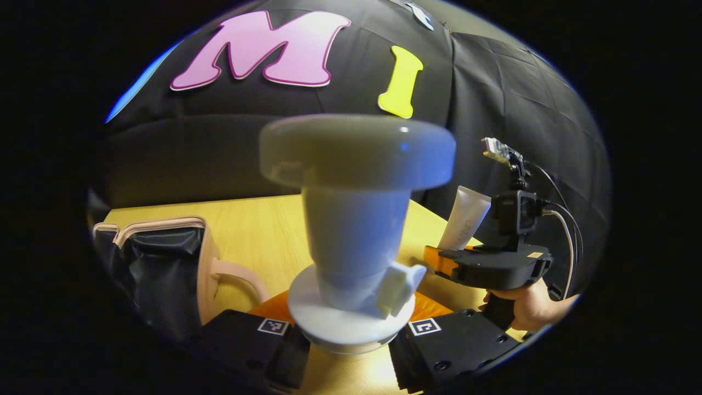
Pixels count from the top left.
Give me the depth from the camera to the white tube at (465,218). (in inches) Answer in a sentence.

The z-distance from the camera to the white tube at (465,218) is 8.9 in.

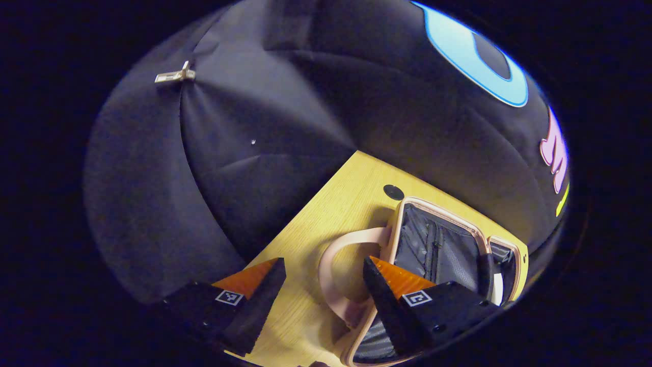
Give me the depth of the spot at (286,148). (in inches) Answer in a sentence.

The z-distance from the camera to the spot at (286,148) is 15.9 in.

